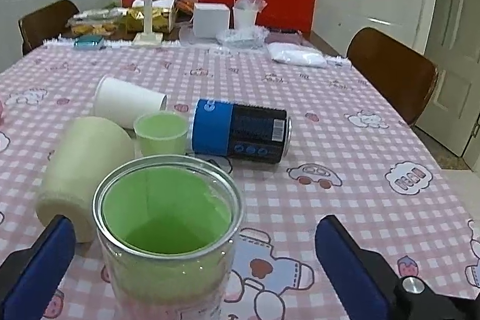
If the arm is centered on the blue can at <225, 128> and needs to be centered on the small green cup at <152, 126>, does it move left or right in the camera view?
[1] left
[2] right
[1]
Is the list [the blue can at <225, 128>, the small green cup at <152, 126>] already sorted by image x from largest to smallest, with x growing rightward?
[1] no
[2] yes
[2]
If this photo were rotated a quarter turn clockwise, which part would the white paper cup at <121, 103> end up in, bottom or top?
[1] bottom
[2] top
[2]
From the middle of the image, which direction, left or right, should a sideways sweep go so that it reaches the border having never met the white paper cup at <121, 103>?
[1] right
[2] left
[1]
